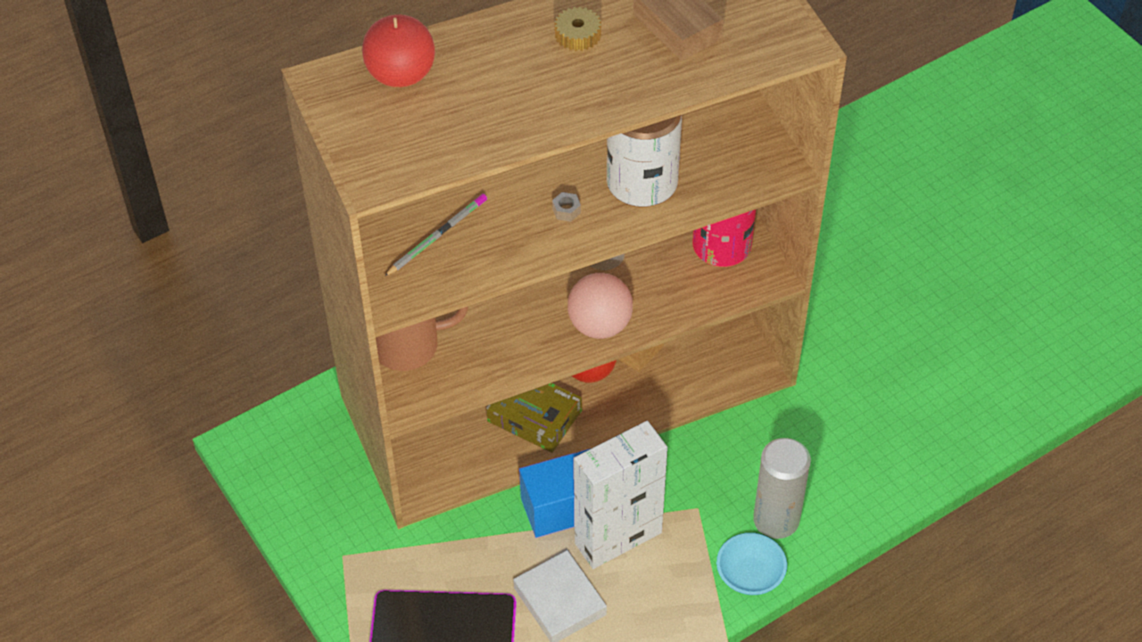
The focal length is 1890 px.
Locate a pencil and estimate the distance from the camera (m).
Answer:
[437, 234], 1.920 m

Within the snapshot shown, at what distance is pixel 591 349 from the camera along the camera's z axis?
2.065 meters

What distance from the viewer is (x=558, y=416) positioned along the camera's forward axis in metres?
2.196

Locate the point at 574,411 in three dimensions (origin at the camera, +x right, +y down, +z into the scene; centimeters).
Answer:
(0.4, 10.6, 220.8)

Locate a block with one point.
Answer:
(550, 494)

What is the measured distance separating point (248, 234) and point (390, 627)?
5.424 feet

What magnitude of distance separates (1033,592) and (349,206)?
1788 millimetres

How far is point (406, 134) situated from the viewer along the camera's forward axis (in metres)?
1.766

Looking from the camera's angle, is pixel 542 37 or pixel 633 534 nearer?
pixel 542 37

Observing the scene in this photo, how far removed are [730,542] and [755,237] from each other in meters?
0.348

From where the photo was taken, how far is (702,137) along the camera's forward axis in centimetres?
200.6

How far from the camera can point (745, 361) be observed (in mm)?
2278

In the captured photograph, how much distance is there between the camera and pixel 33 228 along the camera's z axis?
359.7 cm

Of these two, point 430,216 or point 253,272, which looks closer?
point 430,216

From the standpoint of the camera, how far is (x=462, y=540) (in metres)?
2.137

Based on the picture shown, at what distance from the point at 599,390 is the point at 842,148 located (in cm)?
50.9

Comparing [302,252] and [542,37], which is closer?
[542,37]

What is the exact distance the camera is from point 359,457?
220.7cm

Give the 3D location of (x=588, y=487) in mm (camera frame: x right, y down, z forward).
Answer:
(18, 175, 1990)
